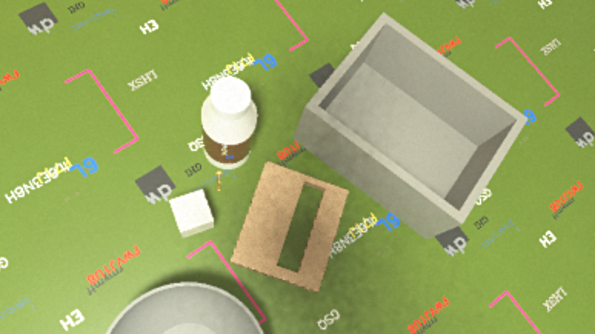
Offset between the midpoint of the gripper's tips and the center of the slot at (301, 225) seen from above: 123 mm
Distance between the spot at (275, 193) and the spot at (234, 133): 85 mm
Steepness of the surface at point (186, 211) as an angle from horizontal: 0°
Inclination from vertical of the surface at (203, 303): 37°
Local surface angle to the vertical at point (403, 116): 90°
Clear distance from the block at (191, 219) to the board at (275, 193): 25 mm
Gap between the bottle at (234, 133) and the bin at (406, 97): 42 mm
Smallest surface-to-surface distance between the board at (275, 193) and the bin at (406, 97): 12 mm
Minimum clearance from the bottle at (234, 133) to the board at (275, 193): 18 mm
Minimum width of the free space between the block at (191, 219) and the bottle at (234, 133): 33 mm
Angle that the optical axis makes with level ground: 68°
